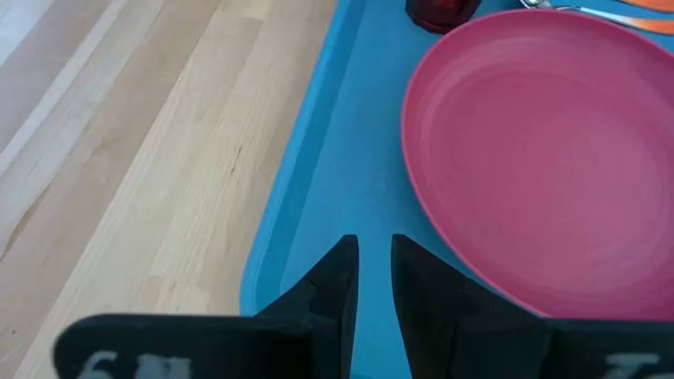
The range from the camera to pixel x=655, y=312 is 22 cm.
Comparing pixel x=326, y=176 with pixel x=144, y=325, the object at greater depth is pixel x=326, y=176.
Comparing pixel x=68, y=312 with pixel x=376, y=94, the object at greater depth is pixel x=376, y=94.
